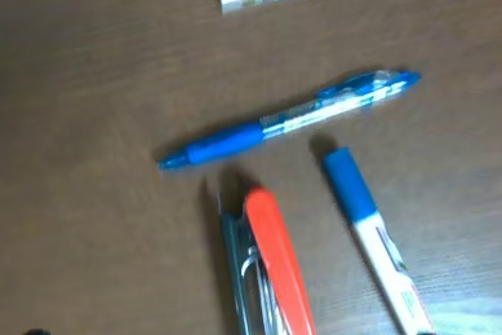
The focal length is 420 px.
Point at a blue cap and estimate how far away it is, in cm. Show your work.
Location: (347, 183)
Opposite edges: (332, 152), (364, 217)
Size in pixels = √((364 − 332)² + (217 − 152)²) = 72 px
Real size ≈ 3.7 cm
Depth = focal length × real size / size in pixels = 420 × 3.7 / 72 = 21.6 cm
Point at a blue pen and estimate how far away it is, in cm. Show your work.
Location: (371, 88)
Opposite edges: (160, 162), (416, 72)
Size in pixels = √((416 − 160)² + (162 − 72)²) = 271 px
Real size ≈ 14.3 cm
Depth = focal length × real size / size in pixels = 420 × 14.3 / 271 = 22.2 cm
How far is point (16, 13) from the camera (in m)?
0.220
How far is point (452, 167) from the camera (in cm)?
23.0
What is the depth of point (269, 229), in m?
0.210
